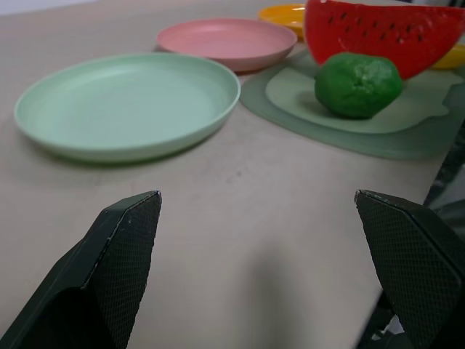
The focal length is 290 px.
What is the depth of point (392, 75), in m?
0.23
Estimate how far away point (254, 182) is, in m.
0.20
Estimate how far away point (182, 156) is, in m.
0.22
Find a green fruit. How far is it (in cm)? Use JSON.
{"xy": [356, 85], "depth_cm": 22.7}
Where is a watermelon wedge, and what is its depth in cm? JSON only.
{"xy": [412, 35], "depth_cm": 26.9}
